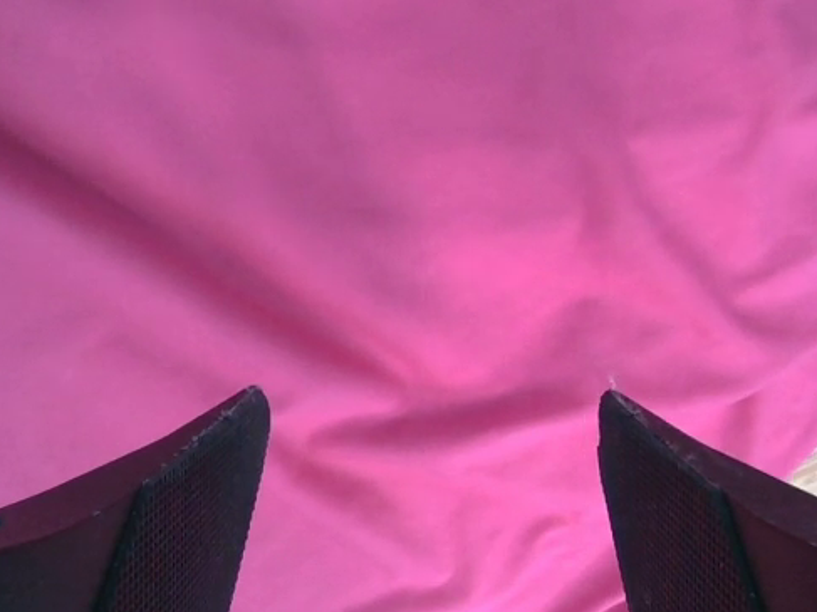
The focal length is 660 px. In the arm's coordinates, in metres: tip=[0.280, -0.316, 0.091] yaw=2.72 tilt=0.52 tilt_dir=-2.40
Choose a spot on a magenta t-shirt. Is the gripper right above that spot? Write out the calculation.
Magenta t-shirt: at (443, 165)
Spot straight below the gripper: (380, 294)
Error right in the image ~ 0.021 m
Error up in the image ~ 0.043 m
Image right, in the arm's axes = (cos(yaw), sin(yaw)) = (cos(2.72), sin(2.72)) = (-0.912, 0.409)
Image up, in the arm's axes = (-sin(yaw), cos(yaw)) = (-0.409, -0.912)
Move = error right * image right + error up * image up = 0.021 * (-0.912, 0.409) + 0.043 * (-0.409, -0.912) = (-0.037, -0.031) m
Goal = tip + move = (0.280, -0.316) + (-0.037, -0.031) = (0.243, -0.347) m
Distance to move = sqrt((-0.037)**2 + (-0.031)**2) = 0.048 m
Lined up (within 0.02 m)? 0.048 >= 0.02, so no
